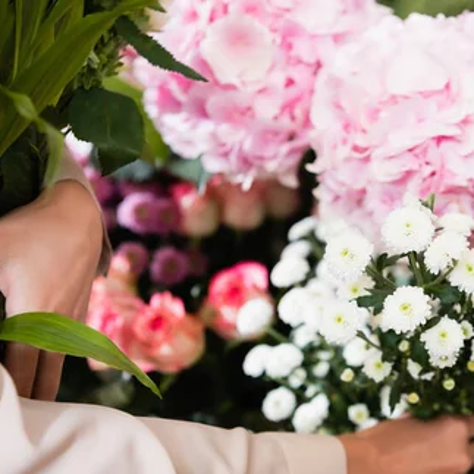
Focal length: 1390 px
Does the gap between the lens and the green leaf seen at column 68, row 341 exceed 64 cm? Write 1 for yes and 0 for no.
1

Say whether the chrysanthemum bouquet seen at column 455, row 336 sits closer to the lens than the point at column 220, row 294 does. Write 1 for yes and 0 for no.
1

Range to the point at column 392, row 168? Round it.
~113 cm

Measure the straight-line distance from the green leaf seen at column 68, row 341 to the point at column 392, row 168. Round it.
~32 cm

